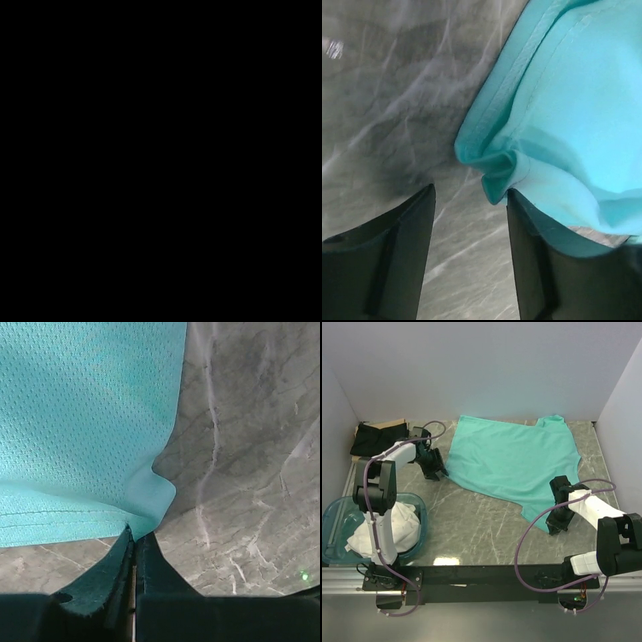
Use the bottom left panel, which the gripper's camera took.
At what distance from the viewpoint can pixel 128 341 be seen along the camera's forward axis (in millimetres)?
89

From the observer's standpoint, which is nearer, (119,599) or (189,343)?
(119,599)

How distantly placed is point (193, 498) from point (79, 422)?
5.8cm

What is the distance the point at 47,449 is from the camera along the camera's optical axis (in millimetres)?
105

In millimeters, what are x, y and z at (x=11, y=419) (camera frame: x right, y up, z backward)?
(-44, 18, -98)

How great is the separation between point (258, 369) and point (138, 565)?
6.9 cm

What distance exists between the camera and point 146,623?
3.1 centimetres

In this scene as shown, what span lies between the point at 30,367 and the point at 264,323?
0.211 feet

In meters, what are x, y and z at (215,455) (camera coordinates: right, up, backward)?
(0.020, 0.010, -0.123)

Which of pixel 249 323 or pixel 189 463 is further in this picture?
pixel 189 463

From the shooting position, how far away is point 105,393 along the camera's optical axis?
0.321 feet

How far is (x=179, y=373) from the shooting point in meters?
0.10

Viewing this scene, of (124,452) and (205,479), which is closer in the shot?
(124,452)

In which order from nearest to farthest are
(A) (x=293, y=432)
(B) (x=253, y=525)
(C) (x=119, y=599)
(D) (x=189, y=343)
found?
(C) (x=119, y=599), (D) (x=189, y=343), (A) (x=293, y=432), (B) (x=253, y=525)

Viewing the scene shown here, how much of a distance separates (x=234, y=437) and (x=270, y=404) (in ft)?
0.05

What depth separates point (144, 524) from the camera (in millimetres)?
140

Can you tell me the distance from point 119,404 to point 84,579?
51 mm

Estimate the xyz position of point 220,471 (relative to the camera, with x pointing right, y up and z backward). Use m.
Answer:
(0.023, 0.004, -0.129)

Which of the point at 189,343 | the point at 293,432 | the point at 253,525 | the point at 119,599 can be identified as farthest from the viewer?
the point at 253,525

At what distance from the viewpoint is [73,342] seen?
0.288 feet

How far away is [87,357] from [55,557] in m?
0.10

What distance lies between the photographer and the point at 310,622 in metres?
0.03

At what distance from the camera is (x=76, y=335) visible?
3.40 inches
